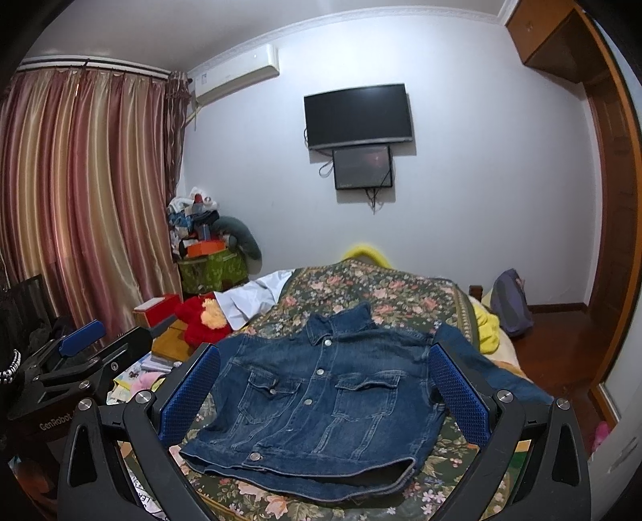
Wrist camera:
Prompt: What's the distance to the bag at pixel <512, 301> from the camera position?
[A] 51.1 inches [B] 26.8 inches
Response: A

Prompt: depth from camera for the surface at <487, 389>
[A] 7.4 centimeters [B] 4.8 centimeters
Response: A

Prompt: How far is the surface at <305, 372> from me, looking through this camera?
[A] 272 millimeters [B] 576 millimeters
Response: B

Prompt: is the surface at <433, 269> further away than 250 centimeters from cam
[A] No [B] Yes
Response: A

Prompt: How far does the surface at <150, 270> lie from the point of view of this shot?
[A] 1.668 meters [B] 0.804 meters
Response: A

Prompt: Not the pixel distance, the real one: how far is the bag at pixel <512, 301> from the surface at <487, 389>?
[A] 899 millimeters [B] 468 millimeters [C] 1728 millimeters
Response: C

